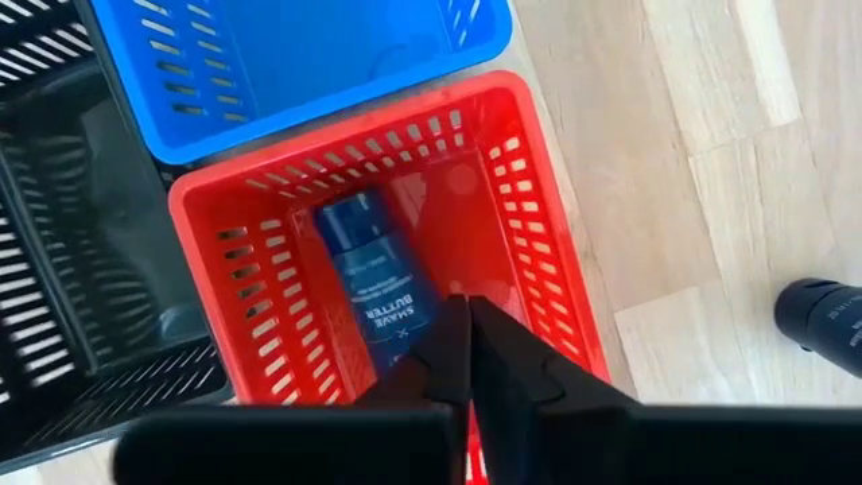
Find the gripper displacement, left-right and up-down in the camera view, that aligns it with the red basket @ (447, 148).
Answer: 0.1 inches to the left / 1.2 inches up
How far does the camera sit from the red basket?
Answer: 6.6 inches
